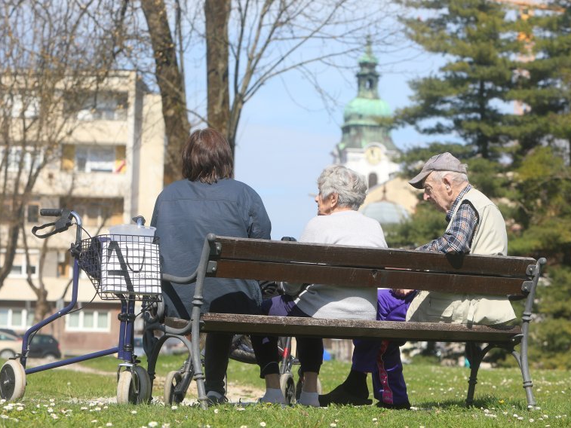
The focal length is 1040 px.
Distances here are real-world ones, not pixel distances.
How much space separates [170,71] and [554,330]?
23114mm

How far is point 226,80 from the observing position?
54.5 feet

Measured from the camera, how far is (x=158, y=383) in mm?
11756

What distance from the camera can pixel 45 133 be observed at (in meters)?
29.6

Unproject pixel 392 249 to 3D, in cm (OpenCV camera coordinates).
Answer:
(64, 21, 622)

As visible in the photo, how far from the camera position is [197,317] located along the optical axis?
5.68 metres

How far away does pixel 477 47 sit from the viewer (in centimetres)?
3885

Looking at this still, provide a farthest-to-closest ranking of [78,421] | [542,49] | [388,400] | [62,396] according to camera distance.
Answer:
[542,49], [62,396], [388,400], [78,421]

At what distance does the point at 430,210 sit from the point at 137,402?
112 ft

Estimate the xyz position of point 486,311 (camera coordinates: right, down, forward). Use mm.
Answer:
(1253, 608, 6462)

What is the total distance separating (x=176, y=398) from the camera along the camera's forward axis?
6.64 m

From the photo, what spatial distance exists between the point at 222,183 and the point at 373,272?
1.11 metres

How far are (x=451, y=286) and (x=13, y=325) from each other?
203ft

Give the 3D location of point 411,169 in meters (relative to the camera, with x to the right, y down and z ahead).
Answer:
(5.01, -1.79, 41.32)

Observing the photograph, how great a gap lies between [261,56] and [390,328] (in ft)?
39.7

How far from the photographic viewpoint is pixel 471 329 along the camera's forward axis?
249 inches

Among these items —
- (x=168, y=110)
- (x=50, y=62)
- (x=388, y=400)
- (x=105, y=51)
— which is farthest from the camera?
(x=50, y=62)

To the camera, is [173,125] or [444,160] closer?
[444,160]

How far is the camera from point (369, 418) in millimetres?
5508

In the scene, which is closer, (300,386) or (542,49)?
(300,386)

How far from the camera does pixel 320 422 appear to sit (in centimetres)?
518

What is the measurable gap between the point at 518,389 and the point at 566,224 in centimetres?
2774

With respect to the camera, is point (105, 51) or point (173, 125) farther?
point (105, 51)
